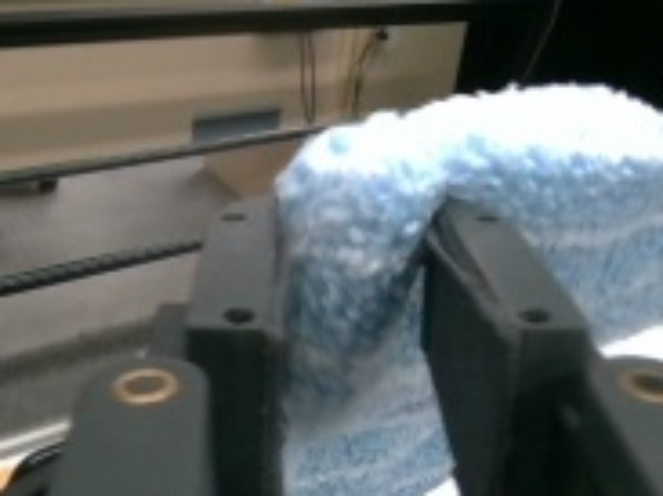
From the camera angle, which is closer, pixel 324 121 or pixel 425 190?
pixel 425 190

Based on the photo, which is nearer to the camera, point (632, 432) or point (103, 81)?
point (632, 432)

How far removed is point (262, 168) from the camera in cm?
201.6

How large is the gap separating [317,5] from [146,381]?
1202 mm

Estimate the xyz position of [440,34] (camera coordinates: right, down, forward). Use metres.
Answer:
(0.242, -0.483, 1.774)

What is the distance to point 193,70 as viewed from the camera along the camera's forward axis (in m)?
1.505

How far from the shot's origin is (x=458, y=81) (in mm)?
1580

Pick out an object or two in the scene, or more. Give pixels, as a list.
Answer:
- fluffy cloth [519, 219]

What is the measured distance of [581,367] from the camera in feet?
0.250

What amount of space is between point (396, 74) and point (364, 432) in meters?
1.689

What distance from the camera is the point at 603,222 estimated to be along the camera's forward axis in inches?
5.71

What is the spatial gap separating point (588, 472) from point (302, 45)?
159.9 cm

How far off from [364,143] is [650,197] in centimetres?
6.8

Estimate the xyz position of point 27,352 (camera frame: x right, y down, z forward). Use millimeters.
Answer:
(-584, 201, 1468)

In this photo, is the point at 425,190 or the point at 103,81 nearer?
the point at 425,190

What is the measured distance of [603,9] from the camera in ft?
5.045

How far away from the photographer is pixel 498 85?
155.2 cm

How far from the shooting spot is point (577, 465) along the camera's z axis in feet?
0.244
